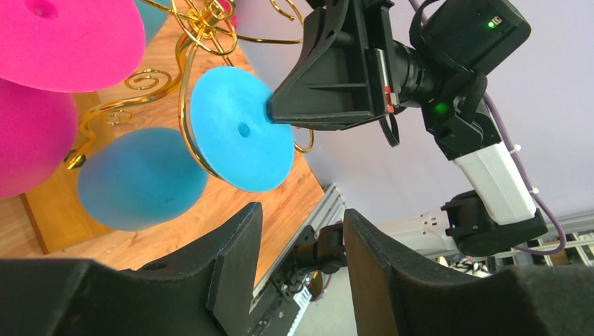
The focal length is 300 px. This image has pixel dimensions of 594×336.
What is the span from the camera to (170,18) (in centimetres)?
63.5

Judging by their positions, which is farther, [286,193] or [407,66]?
[286,193]

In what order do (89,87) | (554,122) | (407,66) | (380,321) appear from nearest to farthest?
(380,321), (89,87), (407,66), (554,122)

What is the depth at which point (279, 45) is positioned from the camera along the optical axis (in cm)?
82.3

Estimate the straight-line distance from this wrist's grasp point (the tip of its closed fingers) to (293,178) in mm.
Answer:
638

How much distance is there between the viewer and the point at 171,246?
1.549ft

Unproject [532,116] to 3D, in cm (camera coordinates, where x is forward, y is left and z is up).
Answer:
(64.6, -49.8, 11.8)

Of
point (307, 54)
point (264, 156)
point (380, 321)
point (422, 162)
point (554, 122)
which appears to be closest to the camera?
point (380, 321)

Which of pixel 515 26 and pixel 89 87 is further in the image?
pixel 515 26

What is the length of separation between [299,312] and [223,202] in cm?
28.4

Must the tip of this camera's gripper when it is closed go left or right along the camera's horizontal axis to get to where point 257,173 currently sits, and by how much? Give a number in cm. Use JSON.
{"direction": "left", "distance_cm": 2.4}

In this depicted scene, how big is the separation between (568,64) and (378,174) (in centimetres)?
46.8

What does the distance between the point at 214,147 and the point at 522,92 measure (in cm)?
72.4

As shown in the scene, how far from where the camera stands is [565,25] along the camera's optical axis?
1.864ft

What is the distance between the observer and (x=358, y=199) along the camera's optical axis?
0.93 meters

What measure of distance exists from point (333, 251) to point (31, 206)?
1.512ft

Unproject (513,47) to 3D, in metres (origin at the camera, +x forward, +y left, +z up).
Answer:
(0.254, -0.180, 0.105)

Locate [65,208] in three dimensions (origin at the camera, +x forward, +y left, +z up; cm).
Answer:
(36.4, 28.9, -4.6)

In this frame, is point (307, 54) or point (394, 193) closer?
point (307, 54)

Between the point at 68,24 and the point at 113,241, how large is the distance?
369 millimetres

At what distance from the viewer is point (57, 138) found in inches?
6.97

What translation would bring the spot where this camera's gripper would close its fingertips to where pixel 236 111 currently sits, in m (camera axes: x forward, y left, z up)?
(0.017, 0.036, 0.051)

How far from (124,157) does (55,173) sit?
0.810 ft

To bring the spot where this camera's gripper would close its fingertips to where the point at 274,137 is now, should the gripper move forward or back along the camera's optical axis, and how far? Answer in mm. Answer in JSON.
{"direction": "forward", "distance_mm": 37}

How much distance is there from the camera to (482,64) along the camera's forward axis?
26.8cm

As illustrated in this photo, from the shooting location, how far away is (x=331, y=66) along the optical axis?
0.726ft

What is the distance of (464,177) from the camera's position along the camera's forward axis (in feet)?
2.52
